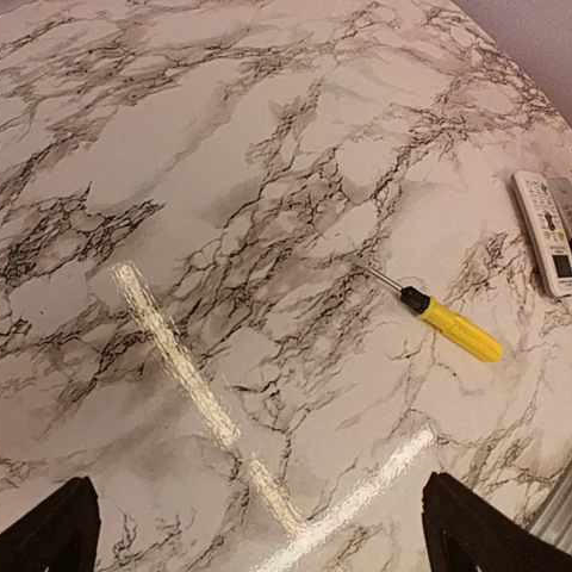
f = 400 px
Operator: If a curtain were drawn across the photo starting from the right edge, would the remote control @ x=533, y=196 be hidden before the centre is?
Robot: yes
Operator: Which side of centre would the remote control appear on in a copy of this photo wrongly mirrored left-to-right twice, left or right?
Robot: right
